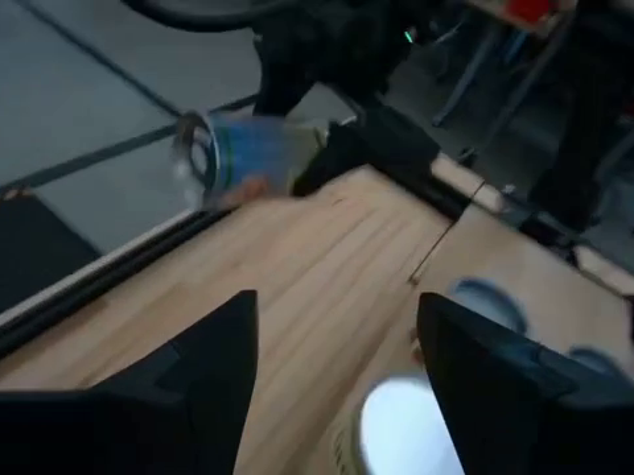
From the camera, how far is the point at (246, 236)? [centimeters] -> 56 cm
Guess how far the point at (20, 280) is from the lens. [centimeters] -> 126 cm
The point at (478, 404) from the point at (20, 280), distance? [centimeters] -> 150 cm
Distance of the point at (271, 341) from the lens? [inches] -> 18 in
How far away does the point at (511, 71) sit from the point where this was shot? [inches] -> 139 in
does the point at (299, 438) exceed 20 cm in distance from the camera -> yes
